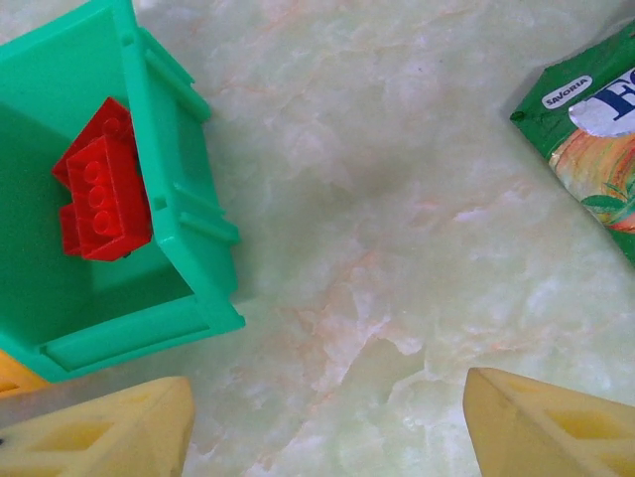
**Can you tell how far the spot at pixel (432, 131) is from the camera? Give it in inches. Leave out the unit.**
8.8

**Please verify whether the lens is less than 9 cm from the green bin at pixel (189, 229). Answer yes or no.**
no

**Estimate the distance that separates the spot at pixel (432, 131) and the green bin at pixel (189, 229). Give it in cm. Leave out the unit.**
14.5

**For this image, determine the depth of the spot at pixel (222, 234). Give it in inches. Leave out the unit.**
8.2

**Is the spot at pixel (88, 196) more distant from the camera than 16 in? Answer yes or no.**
no

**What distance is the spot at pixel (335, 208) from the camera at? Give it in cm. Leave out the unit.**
22.9

